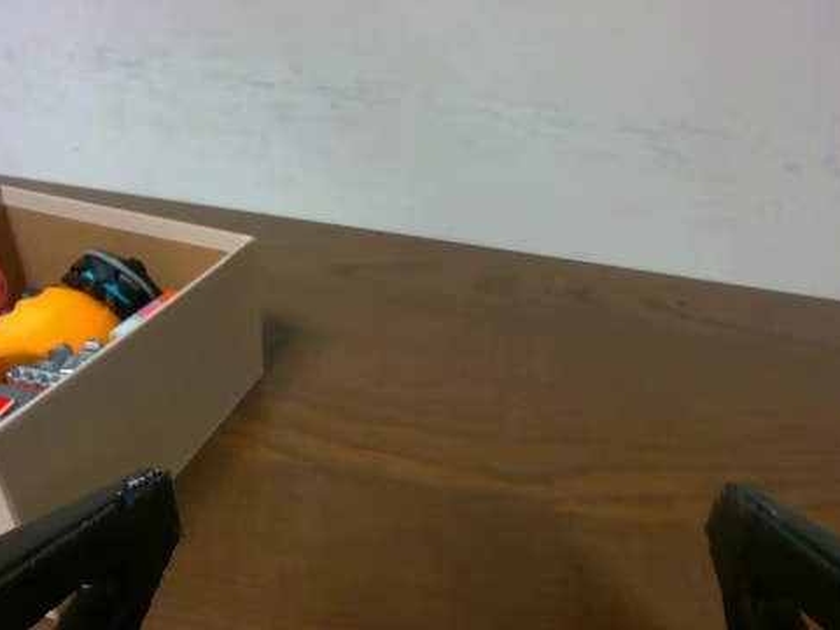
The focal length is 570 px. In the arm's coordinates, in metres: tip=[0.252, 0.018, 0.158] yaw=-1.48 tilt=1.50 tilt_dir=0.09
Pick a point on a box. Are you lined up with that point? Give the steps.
Box: at (130, 417)
Where the gripper would land if lowered straight down: below the picture
Gap right in the picture ≈ -0.135 m
Gap up in the picture ≈ 0.134 m
Picture right, in the arm's axes = (cos(yaw), sin(yaw)) = (cos(-1.48), sin(-1.48)) = (0.091, -0.996)
Picture up, in the arm's axes = (-sin(yaw), cos(yaw)) = (0.996, 0.091)
Move = gap right × picture right + gap up × picture up = -0.135 × (0.091, -0.996) + 0.134 × (0.996, 0.091) = (0.121, 0.147) m
Target = tip + move = (0.252, 0.018) + (0.121, 0.147) = (0.373, 0.165) m
Distance to move = √(0.121² + 0.147²) = 0.190 m
Lined up (within 0.02 m)? 0.190 ≥ 0.02, so no
